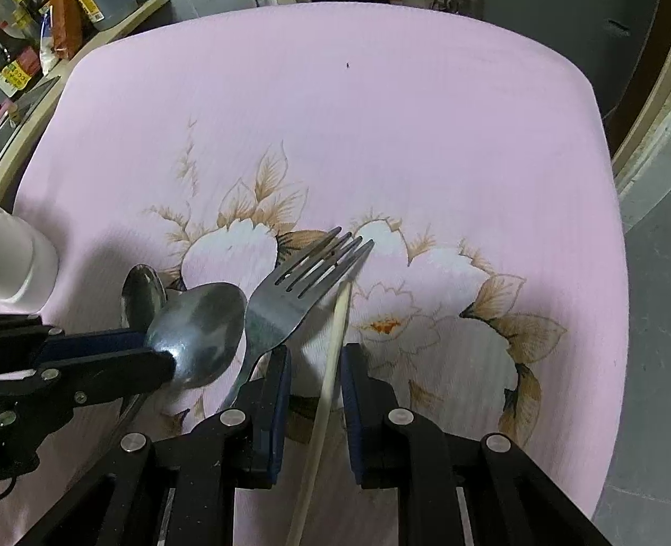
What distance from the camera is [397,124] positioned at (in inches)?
6.19

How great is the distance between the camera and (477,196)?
137 mm

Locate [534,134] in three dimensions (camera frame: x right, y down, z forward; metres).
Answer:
(0.108, -0.073, 0.140)

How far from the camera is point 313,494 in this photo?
0.340ft

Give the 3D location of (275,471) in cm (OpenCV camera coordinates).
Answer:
(-1.4, 4.8, 6.8)

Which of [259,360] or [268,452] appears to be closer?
[268,452]

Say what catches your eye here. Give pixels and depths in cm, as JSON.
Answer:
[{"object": "pale chopstick", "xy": [327, 383], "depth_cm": 12.1}, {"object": "fork", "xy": [293, 297], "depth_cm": 12.1}]

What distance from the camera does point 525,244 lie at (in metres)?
0.125

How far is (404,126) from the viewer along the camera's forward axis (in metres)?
0.156

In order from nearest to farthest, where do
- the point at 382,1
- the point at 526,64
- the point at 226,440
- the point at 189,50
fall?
the point at 226,440, the point at 526,64, the point at 189,50, the point at 382,1

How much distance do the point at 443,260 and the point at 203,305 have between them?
102mm

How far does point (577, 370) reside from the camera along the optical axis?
0.102 m

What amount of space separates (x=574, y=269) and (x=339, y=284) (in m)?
0.106

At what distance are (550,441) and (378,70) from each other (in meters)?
0.209

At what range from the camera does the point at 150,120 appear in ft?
0.651

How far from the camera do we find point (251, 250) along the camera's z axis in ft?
0.487

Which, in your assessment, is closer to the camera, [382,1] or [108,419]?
[108,419]

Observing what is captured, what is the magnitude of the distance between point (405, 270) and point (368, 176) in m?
0.050
